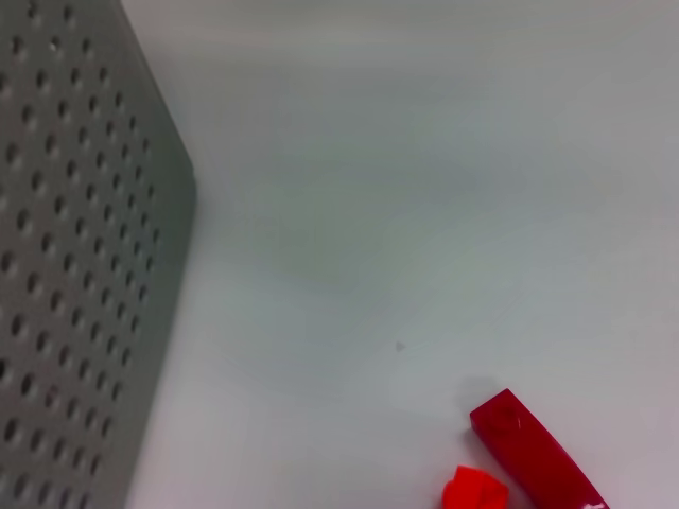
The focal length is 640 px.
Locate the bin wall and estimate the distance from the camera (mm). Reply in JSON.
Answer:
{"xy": [74, 298], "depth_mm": 161}

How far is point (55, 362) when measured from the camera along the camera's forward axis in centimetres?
15.4

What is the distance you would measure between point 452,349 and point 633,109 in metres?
0.124

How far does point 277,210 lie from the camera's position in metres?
0.253

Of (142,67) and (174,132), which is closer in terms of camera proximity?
(142,67)

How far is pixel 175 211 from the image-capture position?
22.5cm

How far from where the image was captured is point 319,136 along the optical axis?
10.55 inches

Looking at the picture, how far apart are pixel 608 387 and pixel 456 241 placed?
71mm

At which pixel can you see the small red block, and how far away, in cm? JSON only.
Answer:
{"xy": [476, 491], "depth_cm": 18.7}

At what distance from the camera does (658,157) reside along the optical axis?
9.65 inches

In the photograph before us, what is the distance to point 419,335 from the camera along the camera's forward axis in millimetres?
224

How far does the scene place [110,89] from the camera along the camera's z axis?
0.175 metres

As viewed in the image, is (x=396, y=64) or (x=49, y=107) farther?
(x=396, y=64)

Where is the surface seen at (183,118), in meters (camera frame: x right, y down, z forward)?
(-0.064, -0.061, 0.280)

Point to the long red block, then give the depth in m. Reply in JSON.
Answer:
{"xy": [536, 451], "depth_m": 0.191}

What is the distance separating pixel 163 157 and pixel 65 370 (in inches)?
3.21

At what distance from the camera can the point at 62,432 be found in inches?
6.27

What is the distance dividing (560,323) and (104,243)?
0.485 feet

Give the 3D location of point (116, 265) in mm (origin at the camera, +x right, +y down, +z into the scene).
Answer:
(-60, 2, 182)

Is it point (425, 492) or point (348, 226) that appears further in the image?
point (348, 226)
